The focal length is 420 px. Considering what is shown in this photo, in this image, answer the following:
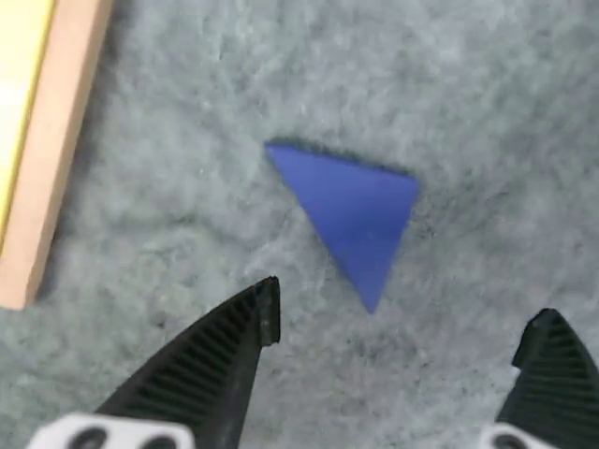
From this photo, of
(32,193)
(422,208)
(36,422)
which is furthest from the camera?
(36,422)

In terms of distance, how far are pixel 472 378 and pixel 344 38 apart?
139 mm

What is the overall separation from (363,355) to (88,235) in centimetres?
10.8

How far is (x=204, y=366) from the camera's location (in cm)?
9.1

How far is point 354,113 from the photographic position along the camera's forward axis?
129 mm

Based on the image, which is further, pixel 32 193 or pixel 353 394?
pixel 353 394

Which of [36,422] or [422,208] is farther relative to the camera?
[36,422]

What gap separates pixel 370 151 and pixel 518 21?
0.06m

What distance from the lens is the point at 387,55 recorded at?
0.12 meters

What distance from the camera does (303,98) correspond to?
0.414ft

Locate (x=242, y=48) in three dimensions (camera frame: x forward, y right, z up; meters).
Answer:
(0.120, -0.019, 0.050)

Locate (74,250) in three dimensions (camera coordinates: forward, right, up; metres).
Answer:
(0.139, -0.077, -0.008)

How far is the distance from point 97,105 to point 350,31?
0.08 meters

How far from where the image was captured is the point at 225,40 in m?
0.12

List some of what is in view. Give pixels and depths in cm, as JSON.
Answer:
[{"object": "dark blue triangle", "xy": [350, 210], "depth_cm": 13.1}]

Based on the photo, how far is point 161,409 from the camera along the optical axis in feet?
0.26

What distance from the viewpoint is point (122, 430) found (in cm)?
7.2

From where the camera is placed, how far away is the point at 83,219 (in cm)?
13.6
